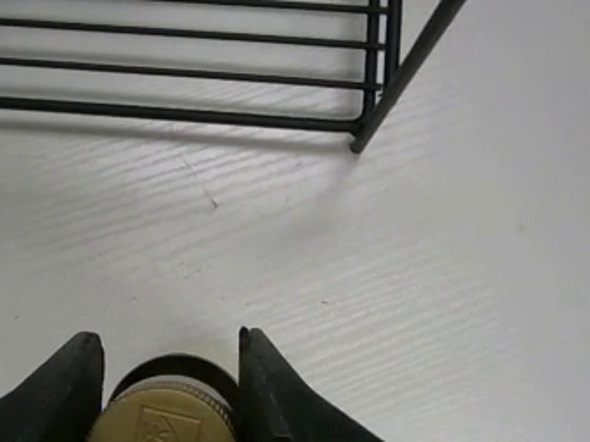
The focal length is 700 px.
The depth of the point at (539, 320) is 28.3 cm.
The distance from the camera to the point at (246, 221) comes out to 27.6 cm.
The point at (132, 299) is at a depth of 26.5 cm.
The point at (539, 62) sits 30.3 cm from the camera.
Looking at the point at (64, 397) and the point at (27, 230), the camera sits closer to the point at (64, 397).
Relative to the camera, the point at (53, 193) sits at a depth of 26.9 cm.
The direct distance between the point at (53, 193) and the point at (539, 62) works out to 20.6 cm.
